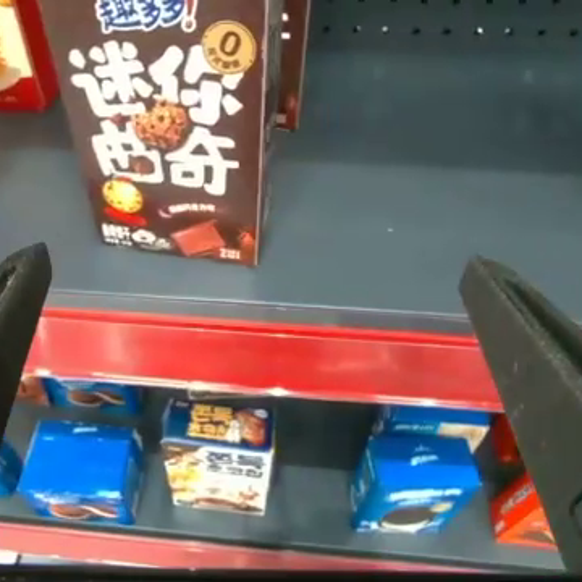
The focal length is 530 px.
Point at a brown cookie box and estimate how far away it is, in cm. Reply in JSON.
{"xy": [173, 122], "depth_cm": 21.7}
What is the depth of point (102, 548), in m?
0.564
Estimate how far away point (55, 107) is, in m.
0.370
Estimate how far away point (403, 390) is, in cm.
26.5
